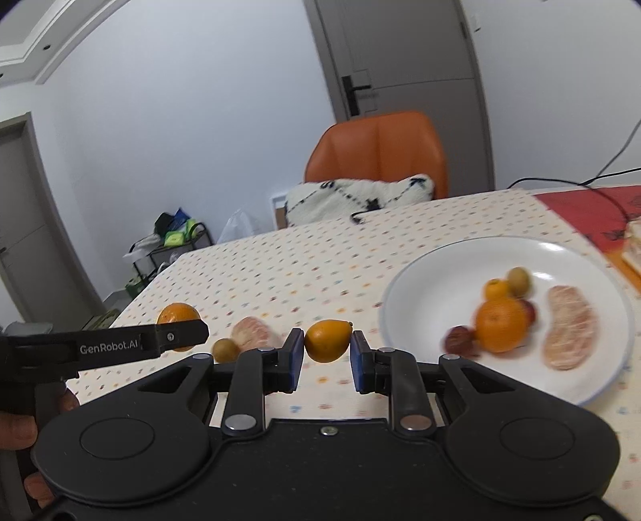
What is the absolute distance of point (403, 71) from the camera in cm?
134.2

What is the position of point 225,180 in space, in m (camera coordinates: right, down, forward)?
(-0.647, -0.528, 1.736)

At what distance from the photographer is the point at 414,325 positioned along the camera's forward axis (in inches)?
9.01

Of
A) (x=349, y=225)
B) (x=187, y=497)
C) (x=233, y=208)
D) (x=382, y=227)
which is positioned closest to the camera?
(x=187, y=497)

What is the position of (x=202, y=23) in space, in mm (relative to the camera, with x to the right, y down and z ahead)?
(-766, -1459, 1240)

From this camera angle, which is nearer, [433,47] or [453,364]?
[453,364]

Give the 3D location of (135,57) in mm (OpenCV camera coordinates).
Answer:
(-1304, -1399, 1321)

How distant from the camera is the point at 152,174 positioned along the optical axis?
5.702ft

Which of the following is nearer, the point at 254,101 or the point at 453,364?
the point at 453,364

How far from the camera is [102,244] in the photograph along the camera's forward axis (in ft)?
6.725

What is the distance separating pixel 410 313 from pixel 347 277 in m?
0.124

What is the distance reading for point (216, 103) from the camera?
150.5cm

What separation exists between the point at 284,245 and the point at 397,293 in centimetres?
28.4

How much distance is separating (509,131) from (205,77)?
171.9 cm

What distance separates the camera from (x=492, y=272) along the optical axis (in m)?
0.259

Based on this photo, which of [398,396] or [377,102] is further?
[377,102]

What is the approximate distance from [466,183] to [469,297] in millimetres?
1606

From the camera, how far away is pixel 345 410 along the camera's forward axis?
7.59 inches

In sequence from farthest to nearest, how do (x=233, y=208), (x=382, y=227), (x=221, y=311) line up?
(x=233, y=208) > (x=382, y=227) > (x=221, y=311)

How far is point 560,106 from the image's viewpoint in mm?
718

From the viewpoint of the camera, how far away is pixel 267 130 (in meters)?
1.577

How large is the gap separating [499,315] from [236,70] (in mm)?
1808

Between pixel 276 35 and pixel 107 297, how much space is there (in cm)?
257.8
